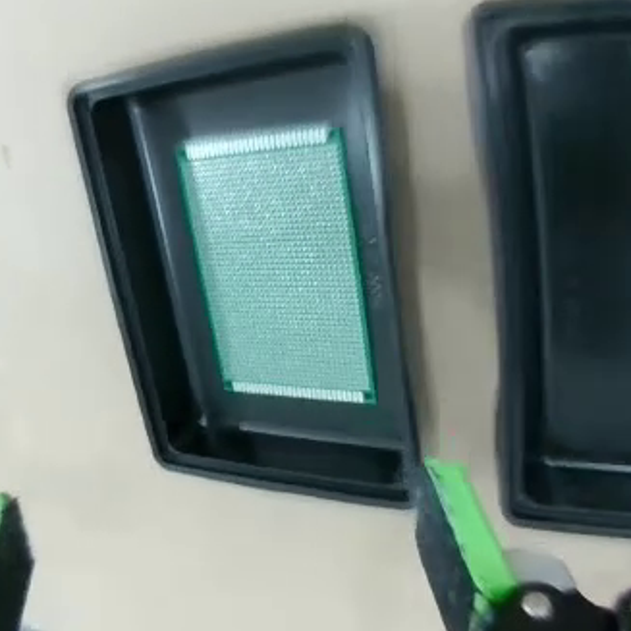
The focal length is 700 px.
camera depth of the green BCB (meters): 0.300
length of the green BCB (meters): 0.122
